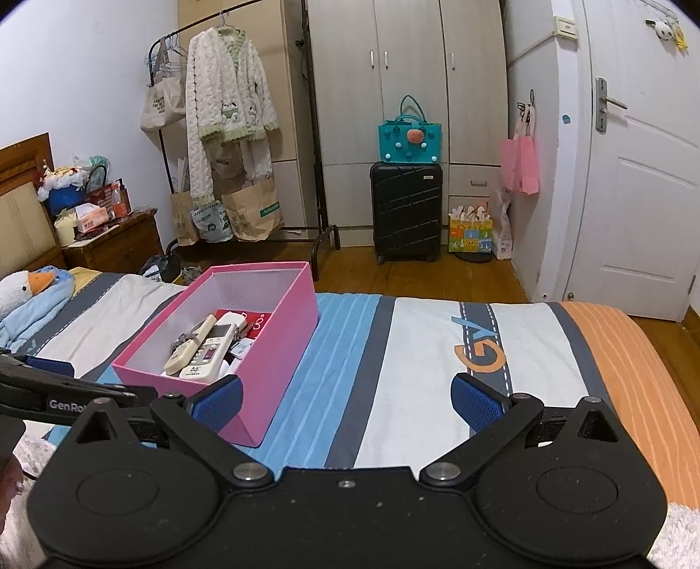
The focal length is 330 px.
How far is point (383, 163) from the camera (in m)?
1.497
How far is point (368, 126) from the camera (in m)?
1.530
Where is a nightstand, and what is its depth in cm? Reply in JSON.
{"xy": [114, 245], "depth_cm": 107.5}
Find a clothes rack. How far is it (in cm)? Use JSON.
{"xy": [319, 168], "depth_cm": 170.6}
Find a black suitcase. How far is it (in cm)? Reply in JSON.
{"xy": [407, 210], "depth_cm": 156.9}
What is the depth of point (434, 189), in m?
1.489
